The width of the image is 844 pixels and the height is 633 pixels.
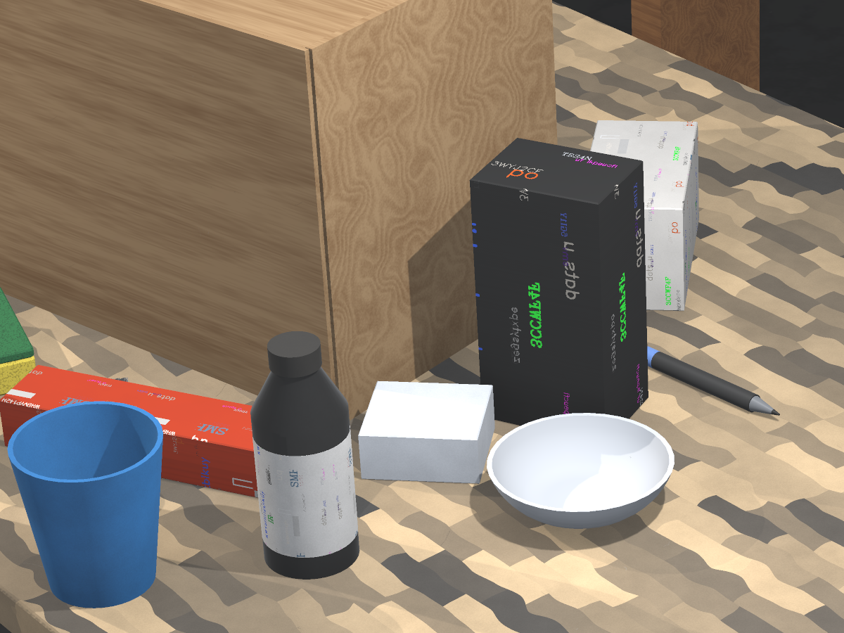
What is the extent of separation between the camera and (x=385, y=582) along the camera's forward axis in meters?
1.743

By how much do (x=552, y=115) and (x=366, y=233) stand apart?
7.26 inches

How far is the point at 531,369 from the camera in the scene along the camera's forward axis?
186.0 centimetres

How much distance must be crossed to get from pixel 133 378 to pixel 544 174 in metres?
0.324

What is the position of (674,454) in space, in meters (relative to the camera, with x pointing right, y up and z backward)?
(0.153, -0.083, -1.847)

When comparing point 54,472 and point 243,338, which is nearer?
point 54,472

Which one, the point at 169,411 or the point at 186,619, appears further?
the point at 169,411

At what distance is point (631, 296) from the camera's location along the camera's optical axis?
6.073 feet

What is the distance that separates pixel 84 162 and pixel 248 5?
186mm

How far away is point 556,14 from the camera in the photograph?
8.007 feet

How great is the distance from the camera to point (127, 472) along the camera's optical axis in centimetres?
168.7

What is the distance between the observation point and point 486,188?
1.814m

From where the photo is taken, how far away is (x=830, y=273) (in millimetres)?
2036

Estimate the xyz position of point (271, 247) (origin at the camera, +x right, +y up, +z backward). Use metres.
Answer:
(-0.093, 0.042, -1.867)

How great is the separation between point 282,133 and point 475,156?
160 millimetres

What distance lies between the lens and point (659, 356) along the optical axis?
192.9cm

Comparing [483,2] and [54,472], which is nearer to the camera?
[54,472]
